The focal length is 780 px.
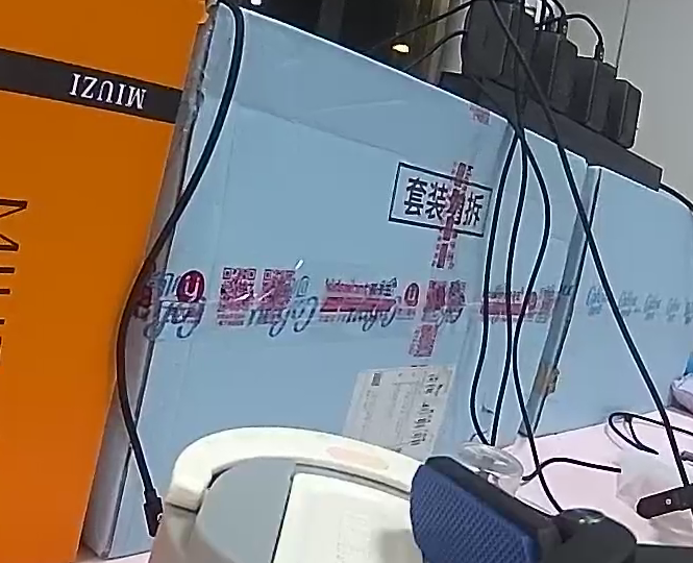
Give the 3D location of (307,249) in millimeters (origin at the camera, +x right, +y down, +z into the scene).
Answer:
(-21, -17, 426)

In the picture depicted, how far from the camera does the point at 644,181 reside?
0.853 meters

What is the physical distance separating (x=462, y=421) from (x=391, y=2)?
8.975ft

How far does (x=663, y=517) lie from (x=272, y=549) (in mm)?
607

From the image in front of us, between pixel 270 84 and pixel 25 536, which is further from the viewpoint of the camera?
pixel 270 84

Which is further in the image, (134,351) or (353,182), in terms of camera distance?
(353,182)

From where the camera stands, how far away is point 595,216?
0.751 meters

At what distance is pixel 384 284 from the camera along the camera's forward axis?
1.619 feet

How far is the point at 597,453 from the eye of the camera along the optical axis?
0.800m

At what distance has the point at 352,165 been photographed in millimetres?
441

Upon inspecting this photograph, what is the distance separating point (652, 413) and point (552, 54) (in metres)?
0.591

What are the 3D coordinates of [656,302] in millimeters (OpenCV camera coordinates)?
(400, 26, 945)

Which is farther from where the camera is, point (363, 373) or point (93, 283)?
point (363, 373)

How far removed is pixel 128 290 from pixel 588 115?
1.764 ft

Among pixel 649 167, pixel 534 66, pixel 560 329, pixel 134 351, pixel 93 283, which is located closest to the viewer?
pixel 93 283

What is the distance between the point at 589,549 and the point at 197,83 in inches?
11.33

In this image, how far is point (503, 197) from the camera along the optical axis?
0.594m

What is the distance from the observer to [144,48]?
0.297 meters

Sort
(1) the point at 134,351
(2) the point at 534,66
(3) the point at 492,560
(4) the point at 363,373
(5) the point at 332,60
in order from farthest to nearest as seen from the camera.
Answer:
(2) the point at 534,66 → (4) the point at 363,373 → (5) the point at 332,60 → (1) the point at 134,351 → (3) the point at 492,560

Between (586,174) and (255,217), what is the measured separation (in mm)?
437

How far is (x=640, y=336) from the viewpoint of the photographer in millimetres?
932

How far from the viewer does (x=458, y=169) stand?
53.1 centimetres

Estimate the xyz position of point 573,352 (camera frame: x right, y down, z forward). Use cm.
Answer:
(24.2, 7.3, 79.8)
